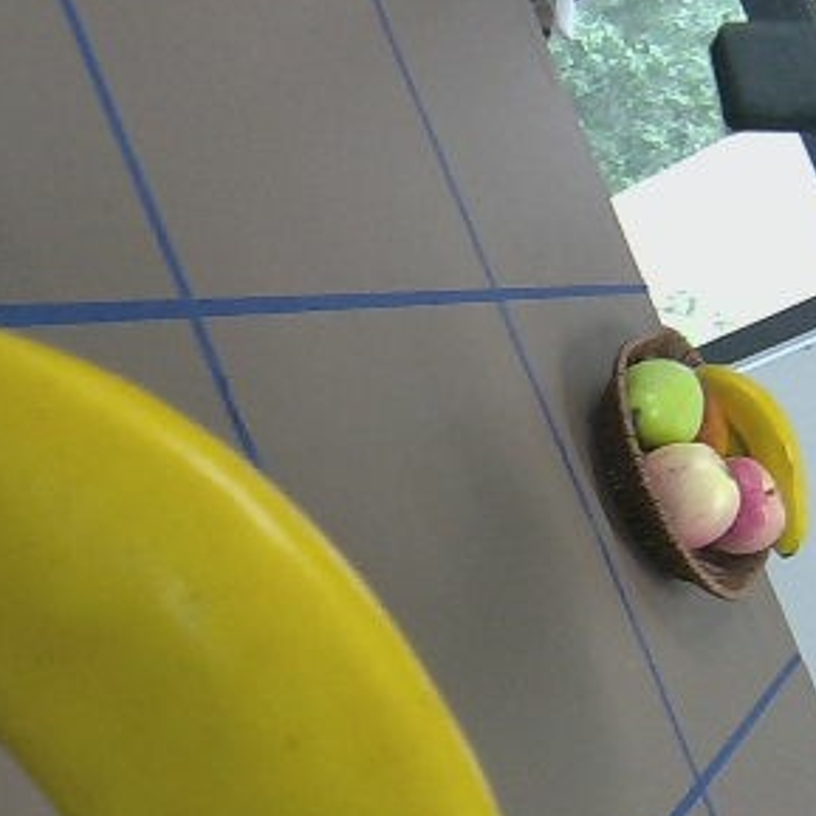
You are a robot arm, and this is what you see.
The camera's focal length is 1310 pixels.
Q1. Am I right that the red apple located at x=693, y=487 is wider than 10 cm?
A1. No

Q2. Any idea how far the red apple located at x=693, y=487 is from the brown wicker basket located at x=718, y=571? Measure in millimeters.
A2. Around 126 mm

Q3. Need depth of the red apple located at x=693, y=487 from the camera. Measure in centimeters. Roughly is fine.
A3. Around 100 cm

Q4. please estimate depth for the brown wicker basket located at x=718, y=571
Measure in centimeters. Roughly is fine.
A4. Around 110 cm

